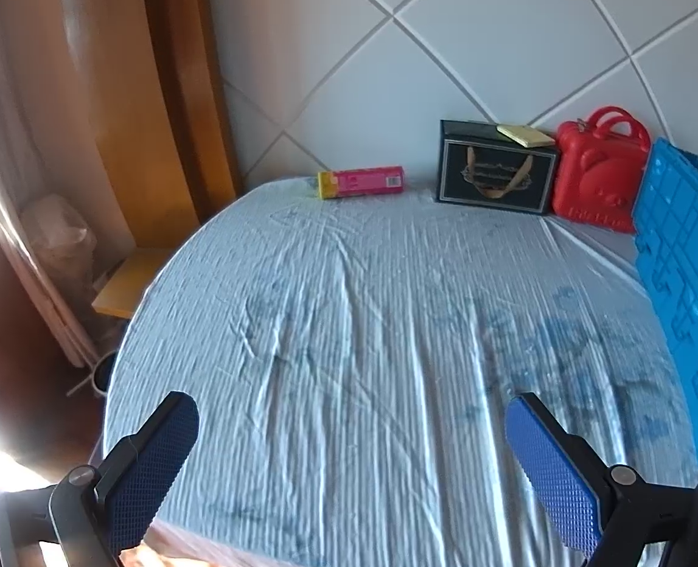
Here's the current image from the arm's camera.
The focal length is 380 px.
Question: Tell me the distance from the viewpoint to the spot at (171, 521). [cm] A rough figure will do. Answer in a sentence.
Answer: The estimated depth of the spot at (171, 521) from the camera is 39 centimetres.

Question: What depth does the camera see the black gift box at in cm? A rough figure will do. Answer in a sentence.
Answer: Along the camera's viewing axis, the black gift box is 81 centimetres out.

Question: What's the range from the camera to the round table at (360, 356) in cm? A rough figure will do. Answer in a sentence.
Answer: The image puts the round table at (360, 356) at a depth of 59 centimetres.

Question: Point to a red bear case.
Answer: (598, 174)

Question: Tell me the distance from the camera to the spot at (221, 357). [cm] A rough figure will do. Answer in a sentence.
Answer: The spot at (221, 357) is at a depth of 60 centimetres.

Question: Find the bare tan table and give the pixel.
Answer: I'd need a view that shows the bare tan table, and this one doesn't.

